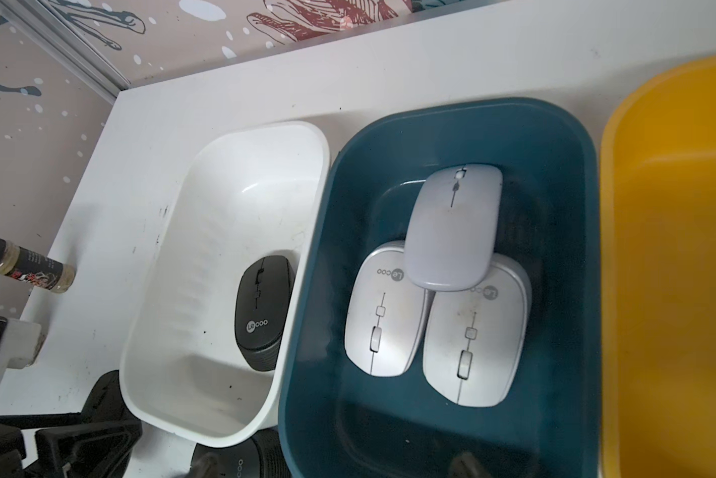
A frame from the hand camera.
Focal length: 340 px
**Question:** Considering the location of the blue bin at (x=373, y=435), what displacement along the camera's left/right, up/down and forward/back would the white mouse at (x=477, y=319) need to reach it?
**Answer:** left by 2.5in, then down by 3.2in, then forward by 1.2in

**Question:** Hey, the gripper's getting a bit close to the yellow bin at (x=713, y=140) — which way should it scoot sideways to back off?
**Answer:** left

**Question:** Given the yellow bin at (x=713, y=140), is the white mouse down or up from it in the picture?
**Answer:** down

